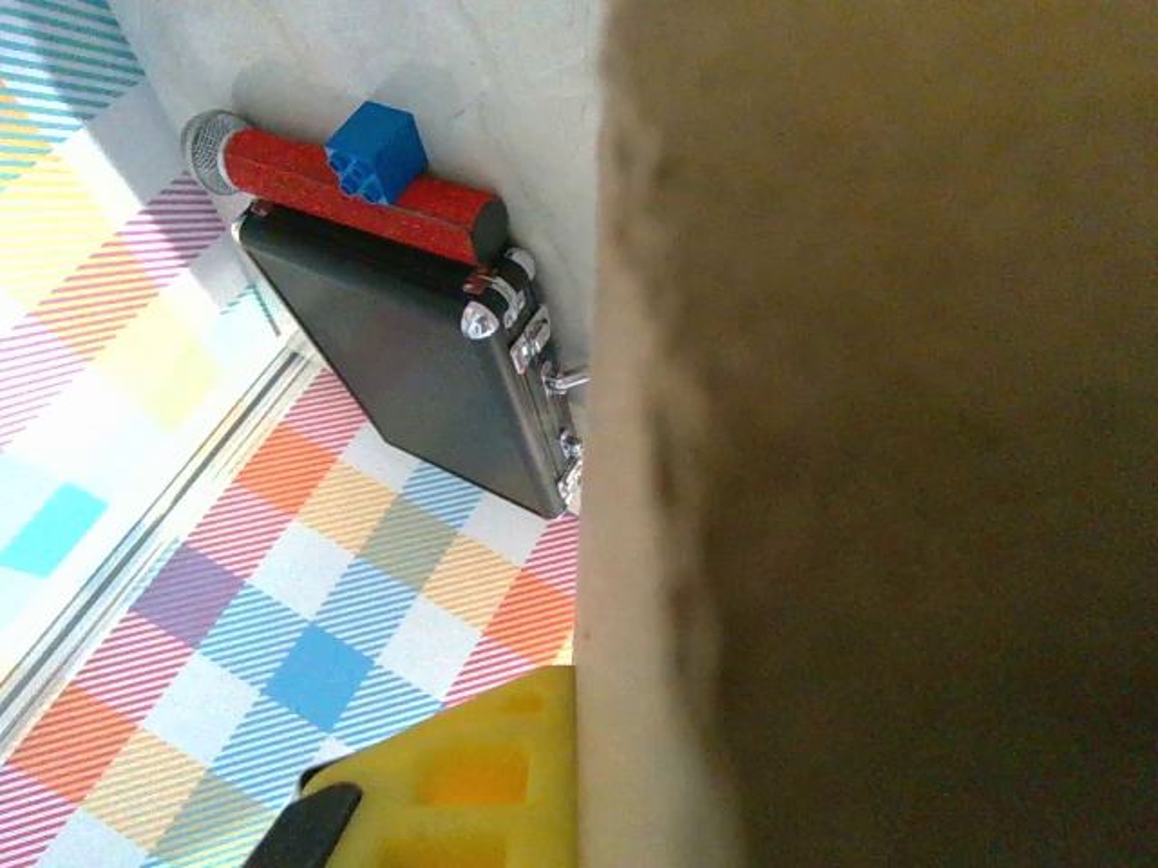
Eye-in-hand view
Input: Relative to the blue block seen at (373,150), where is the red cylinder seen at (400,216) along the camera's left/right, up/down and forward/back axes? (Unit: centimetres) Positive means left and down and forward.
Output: [-0.7, +2.5, +2.9]
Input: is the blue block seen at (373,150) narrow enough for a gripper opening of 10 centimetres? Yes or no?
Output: yes
